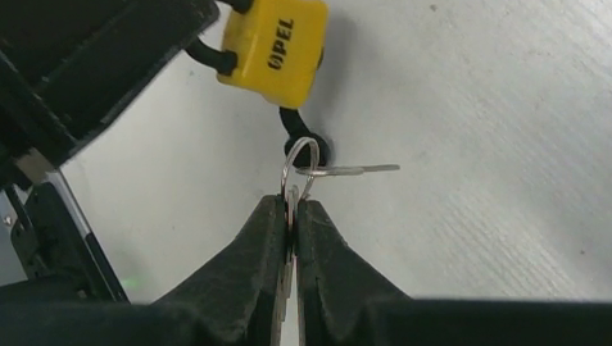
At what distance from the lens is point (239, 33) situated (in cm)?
22.9

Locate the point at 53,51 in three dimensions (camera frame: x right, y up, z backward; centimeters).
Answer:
(-7.9, 3.8, -17.1)

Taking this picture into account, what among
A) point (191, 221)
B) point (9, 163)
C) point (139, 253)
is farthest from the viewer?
point (139, 253)

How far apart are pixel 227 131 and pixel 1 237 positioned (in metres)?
0.277

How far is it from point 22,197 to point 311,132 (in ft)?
0.925

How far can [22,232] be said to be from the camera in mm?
434

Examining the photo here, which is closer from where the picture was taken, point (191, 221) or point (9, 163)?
point (9, 163)

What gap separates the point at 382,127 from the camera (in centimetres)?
25.3

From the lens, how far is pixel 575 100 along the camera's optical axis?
0.673 ft

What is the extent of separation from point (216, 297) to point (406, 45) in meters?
0.188

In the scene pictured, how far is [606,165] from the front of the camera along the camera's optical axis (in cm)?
20.1

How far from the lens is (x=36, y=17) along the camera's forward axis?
0.547 feet

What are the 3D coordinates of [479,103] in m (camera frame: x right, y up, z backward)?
(0.071, 0.029, -0.227)

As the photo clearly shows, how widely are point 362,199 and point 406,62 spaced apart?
0.066m

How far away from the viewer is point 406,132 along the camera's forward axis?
0.247 m

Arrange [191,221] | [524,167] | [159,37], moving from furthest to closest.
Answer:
[191,221] → [524,167] → [159,37]

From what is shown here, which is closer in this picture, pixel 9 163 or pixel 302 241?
pixel 302 241

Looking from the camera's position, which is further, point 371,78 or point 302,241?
point 371,78

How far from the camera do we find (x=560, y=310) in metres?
0.034

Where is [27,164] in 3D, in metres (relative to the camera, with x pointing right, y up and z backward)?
(-0.077, 0.002, -0.154)

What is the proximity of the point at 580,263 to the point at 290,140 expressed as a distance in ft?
0.453

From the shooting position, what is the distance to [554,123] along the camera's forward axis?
210 millimetres

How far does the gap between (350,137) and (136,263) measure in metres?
0.186
